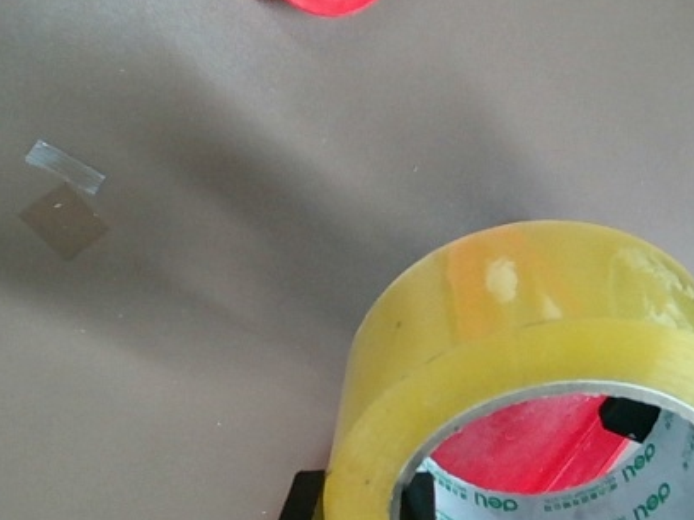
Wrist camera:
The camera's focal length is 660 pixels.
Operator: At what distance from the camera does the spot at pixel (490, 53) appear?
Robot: 37.4 cm
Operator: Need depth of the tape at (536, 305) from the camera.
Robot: 11.9 cm
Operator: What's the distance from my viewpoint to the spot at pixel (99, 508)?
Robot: 37.7 cm
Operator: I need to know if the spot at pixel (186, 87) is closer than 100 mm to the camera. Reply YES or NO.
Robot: NO
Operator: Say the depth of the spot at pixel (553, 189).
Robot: 44.8 cm
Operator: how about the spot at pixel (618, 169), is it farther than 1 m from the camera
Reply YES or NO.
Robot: NO
